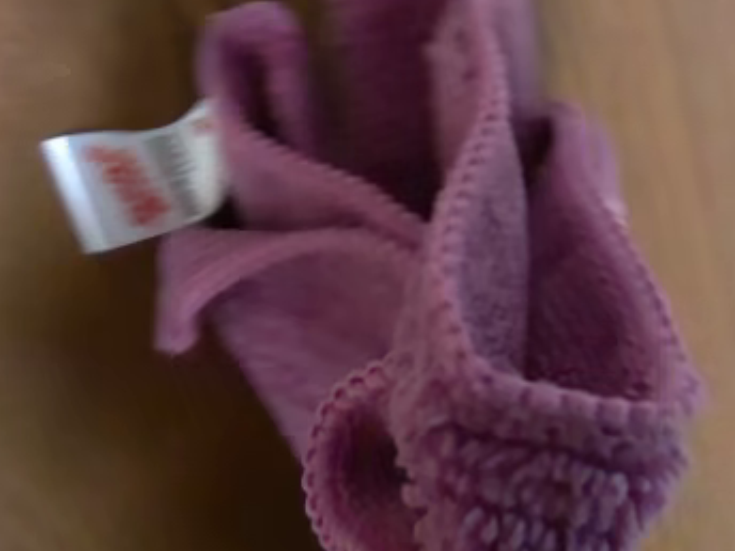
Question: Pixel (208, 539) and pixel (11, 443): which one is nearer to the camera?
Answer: That's pixel (11, 443).

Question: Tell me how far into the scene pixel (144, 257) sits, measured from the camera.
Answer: Around 13.7 centimeters.

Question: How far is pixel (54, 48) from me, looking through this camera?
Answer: The depth is 12.1 centimeters.

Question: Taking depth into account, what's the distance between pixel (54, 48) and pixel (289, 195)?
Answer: It's about 4.5 centimeters.

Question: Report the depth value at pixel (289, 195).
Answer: 12.4 centimeters, roughly.

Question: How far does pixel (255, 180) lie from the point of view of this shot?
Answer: Close to 12.7 centimeters.

